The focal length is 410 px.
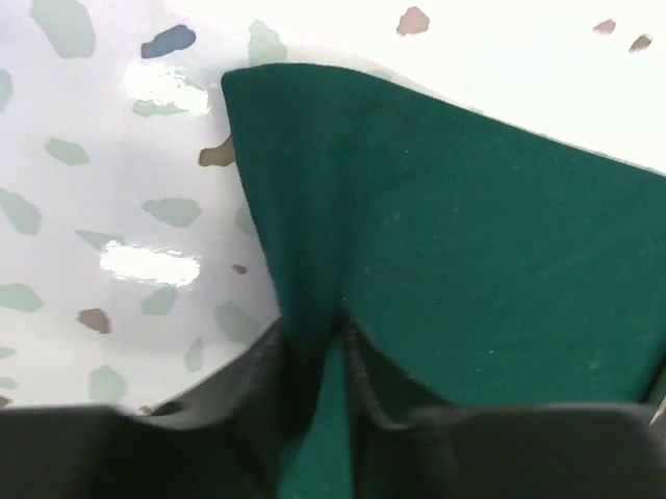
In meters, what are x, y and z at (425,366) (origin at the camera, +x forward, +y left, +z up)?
(0.164, -0.034, -0.046)

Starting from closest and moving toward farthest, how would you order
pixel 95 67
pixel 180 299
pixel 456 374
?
1. pixel 95 67
2. pixel 180 299
3. pixel 456 374

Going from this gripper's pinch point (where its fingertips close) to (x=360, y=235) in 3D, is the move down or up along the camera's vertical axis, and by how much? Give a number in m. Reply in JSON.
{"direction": "up", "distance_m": 0.030}

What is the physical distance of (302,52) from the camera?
12.2cm

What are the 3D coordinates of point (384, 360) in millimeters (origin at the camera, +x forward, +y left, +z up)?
(100, -11, -26)

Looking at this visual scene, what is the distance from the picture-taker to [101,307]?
13.5cm

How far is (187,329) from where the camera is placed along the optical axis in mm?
144

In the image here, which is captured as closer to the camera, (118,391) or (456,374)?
(118,391)

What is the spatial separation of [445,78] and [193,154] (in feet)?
0.28

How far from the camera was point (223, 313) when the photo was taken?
14.4 cm

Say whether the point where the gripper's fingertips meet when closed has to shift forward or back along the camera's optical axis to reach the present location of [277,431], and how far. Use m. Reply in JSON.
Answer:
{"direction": "back", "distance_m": 0.039}

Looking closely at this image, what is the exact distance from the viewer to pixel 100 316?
136mm

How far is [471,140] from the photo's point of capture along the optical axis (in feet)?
0.45

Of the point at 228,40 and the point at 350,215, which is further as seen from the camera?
the point at 350,215

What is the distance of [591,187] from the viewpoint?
0.15 m

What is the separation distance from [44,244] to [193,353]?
0.06 meters

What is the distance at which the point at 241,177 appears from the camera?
0.422 ft

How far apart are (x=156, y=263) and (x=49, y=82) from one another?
6.0cm

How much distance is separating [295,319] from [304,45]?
8.9cm

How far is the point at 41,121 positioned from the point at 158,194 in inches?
1.45

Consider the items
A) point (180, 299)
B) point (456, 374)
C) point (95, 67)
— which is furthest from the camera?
point (456, 374)

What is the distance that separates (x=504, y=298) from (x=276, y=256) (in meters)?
0.09

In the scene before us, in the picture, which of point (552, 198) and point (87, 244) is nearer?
point (87, 244)

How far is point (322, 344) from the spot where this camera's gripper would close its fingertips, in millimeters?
10

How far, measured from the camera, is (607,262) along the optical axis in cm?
16.4

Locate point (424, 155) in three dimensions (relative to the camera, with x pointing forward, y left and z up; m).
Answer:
(0.136, -0.028, 0.033)

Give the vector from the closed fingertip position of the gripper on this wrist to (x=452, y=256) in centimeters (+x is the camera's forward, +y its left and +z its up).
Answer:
(0.2, -5.0, 2.3)
